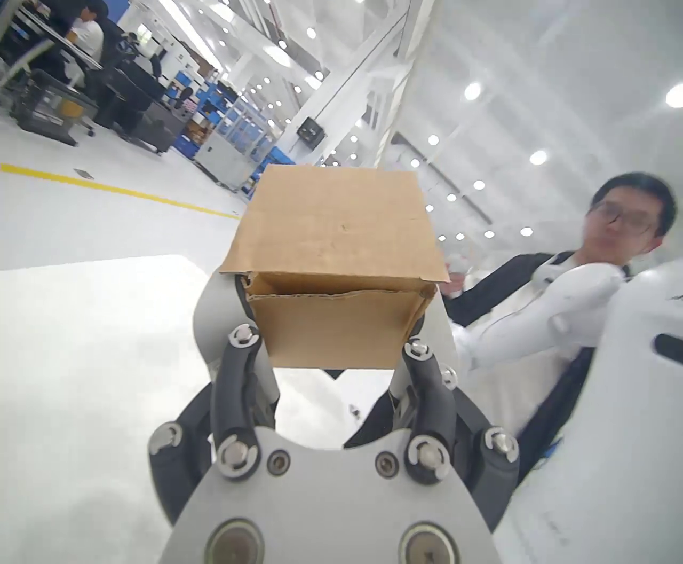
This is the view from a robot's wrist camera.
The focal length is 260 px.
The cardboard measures 0.085 meters across.
